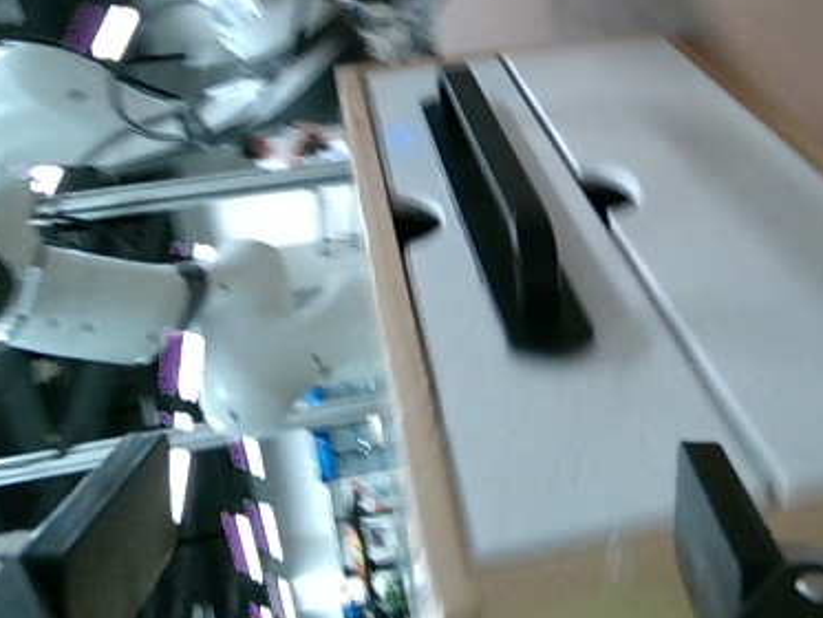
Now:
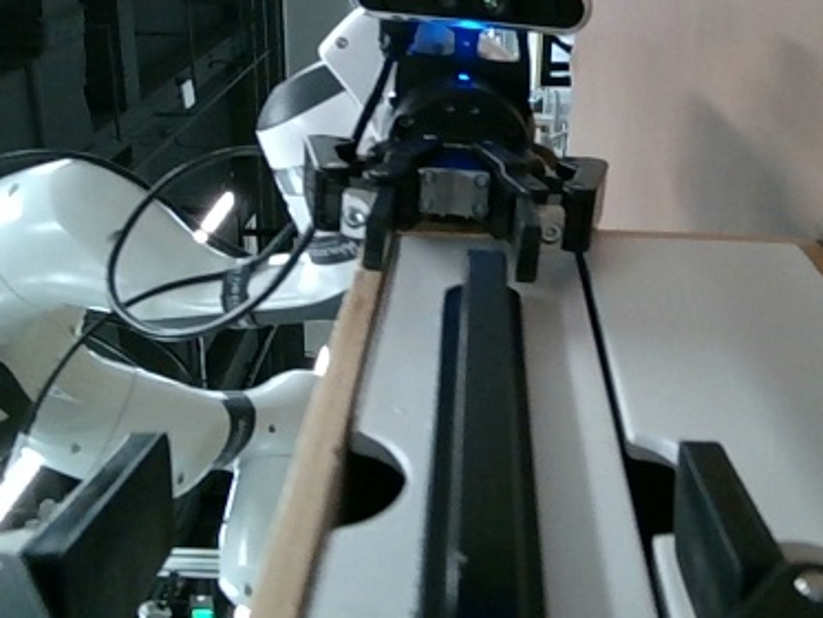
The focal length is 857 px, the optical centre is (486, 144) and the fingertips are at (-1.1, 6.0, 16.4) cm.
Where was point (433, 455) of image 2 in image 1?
[455, 196]
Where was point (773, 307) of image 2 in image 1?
[653, 79]
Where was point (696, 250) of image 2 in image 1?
[586, 50]
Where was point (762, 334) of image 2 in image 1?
[649, 97]
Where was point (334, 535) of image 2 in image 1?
[409, 259]
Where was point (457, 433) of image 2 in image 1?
[482, 162]
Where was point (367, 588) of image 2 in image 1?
[446, 290]
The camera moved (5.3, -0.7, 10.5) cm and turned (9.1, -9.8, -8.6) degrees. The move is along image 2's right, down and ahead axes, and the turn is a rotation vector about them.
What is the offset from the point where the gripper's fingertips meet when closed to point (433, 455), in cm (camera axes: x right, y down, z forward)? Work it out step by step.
Match in image 1: (455, 196)
Lens distortion: small
With the camera's turn undone = (455, 196) rotated by (-9.1, 9.8, 8.6) degrees = (585, 342)
Parallax in x = 585 - 433 = 152 px
Pixels from centre = 585 - 486 = 99 px
Depth = (focal length * move right - pixels from centre * move ahead) / parallax = (857 * 5.3 - 99 * 10.5) / 152 = (4542.1 - 1039.5) / 152 = 3502.6 / 152 = 23.0 cm
Right of the camera = (x - centre x) * depth / focal length = (433 - 486) * 23.0 / 857 = -1.4 cm
Down from the camera = (y - centre y) * depth / focal length = (455 - 144) * 23.0 / 857 = 8.3 cm
From the fingertips = (right, down, depth) - fingertips = (-1.4, 8.3, 23.0) - (-1.1, 6.0, 16.4) = (-0.3, 2.3, 6.6) cm
Is that point where the fingertips would close? no
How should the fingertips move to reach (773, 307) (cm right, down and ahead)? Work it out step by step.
Match in image 1: (653, 79)
Lens distortion: small
With the camera's turn undone = (653, 79) rotated by (-9.1, 9.8, 8.6) degrees = (810, 254)
Parallax in y = 254 - 307 = -53 px
Pixels from centre = 254 - 144 = 110 px
Depth = (focal length * move down - pixels from centre * move ahead) / parallax = (857 * (-0.7) - 110 * 10.5) / (-53) = (-599.9 - 1155) / (-53) = -1754.9 / (-53) = 33.1 cm
Right of the camera = (x - centre x) * depth / focal length = (773 - 486) * 33.1 / 857 = 11.1 cm
Down from the camera = (y - centre y) * depth / focal length = (307 - 144) * 33.1 / 857 = 6.3 cm
From the fingertips = (right, down, depth) - fingertips = (11.1, 6.3, 33.1) - (-1.1, 6.0, 16.4) = (12.2, 0.3, 16.7) cm
Is that point where the fingertips would close? no
